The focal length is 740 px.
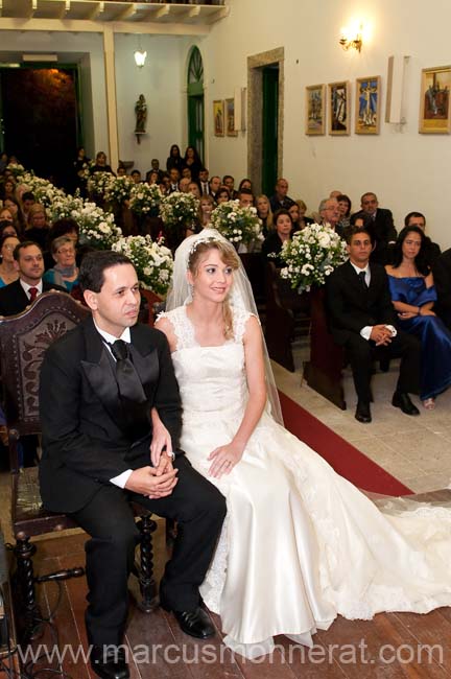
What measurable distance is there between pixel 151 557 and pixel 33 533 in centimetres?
57

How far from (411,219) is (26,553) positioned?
6.18 m

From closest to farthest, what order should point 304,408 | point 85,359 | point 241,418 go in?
point 85,359 < point 241,418 < point 304,408

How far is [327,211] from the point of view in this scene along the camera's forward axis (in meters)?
9.21

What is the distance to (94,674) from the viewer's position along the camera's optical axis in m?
2.90

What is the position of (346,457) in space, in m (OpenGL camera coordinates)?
(0.84, -0.82, -5.11)

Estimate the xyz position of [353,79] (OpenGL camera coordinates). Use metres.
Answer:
(1.85, 3.75, -10.63)

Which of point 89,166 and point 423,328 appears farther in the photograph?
point 89,166

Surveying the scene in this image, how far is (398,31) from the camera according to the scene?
9359mm

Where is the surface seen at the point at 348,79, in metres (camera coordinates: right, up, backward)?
(1.80, 3.80, -10.78)

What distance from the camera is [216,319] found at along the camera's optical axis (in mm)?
3580

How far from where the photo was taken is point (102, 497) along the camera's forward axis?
294 centimetres

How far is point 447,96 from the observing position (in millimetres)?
8469

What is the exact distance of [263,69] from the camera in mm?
14516

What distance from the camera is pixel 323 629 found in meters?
3.13

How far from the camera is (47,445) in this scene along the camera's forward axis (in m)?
3.02

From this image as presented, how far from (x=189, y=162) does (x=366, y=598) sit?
15.2 meters

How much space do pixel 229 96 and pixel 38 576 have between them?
14.0 m

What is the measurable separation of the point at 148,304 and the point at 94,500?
7.56 ft

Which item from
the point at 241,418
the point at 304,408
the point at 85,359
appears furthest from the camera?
the point at 304,408

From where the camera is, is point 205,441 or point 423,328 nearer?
point 205,441

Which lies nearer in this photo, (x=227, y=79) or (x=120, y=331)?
(x=120, y=331)

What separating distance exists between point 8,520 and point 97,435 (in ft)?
4.74
